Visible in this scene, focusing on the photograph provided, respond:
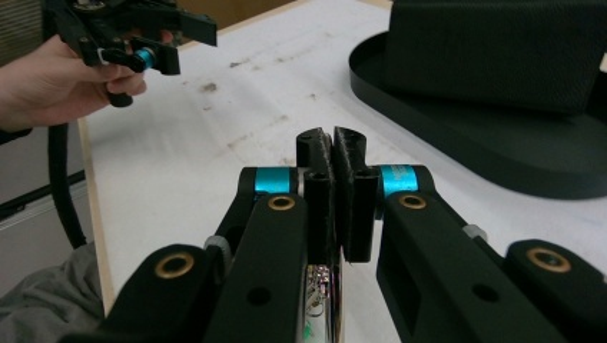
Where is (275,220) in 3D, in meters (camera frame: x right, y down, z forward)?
(-0.006, 0.011, 0.069)

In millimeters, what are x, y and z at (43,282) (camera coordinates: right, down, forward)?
(-300, 129, 357)

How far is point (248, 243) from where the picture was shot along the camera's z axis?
0.062 m

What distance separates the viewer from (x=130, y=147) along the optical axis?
0.368m

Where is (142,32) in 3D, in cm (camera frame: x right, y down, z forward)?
(-15.8, -13.6, 30.3)

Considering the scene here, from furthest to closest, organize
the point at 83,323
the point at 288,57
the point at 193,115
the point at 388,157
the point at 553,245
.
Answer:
1. the point at 288,57
2. the point at 193,115
3. the point at 83,323
4. the point at 388,157
5. the point at 553,245

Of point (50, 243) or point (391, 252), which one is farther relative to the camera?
point (50, 243)

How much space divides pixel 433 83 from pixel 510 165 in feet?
0.436

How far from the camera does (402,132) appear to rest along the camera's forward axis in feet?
1.010

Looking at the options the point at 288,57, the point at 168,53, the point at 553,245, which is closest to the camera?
the point at 553,245

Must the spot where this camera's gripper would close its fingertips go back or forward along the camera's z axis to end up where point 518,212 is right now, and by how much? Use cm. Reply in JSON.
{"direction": "forward", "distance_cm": 11.4}

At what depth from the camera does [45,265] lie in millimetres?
1189

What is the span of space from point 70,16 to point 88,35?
32 millimetres

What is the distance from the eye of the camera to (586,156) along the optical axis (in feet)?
0.819

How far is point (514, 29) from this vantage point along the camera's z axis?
11.03 inches

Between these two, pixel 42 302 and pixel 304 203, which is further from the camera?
pixel 42 302

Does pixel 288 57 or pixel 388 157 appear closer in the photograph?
pixel 388 157

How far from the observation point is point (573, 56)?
0.868ft

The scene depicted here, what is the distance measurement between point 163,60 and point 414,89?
248 mm

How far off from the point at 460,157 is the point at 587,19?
6.01 inches

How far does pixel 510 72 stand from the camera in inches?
11.40

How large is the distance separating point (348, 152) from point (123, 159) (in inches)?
13.31

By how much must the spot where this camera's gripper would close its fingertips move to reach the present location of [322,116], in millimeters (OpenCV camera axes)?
(13, -68, 237)

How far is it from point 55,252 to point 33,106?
4.079 ft

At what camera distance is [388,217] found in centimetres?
7.5

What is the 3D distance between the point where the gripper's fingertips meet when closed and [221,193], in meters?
0.197

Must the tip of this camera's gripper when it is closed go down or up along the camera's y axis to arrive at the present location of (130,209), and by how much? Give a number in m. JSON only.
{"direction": "down", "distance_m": 0.030}
